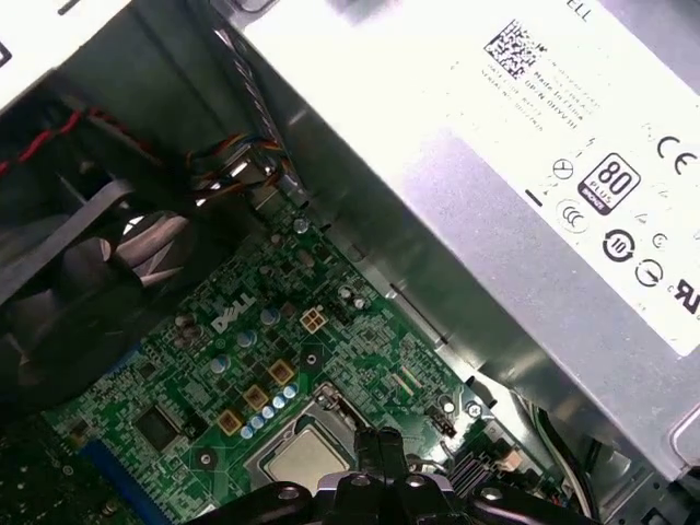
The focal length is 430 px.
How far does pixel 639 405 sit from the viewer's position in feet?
0.285

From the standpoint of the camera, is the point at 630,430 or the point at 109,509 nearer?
the point at 630,430

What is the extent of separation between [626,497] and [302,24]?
0.271 metres

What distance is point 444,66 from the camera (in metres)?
0.092

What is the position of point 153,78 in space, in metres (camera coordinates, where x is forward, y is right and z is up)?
(0.120, -0.055, 0.053)

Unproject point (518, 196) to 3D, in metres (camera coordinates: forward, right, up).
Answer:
(0.090, 0.035, 0.015)

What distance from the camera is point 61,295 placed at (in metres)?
0.117

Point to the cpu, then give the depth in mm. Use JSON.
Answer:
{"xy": [298, 461], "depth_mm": 218}

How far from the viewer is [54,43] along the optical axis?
7.7 centimetres

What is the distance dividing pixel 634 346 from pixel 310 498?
78 millimetres

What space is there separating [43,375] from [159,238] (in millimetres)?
65

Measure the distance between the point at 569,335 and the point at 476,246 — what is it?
0.086 ft

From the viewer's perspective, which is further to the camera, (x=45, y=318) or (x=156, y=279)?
(x=156, y=279)

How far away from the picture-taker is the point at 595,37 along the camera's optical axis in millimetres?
92

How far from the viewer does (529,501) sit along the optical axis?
10.0 cm

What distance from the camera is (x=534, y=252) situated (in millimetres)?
89

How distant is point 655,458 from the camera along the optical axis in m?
0.086

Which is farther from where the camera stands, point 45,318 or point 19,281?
point 45,318
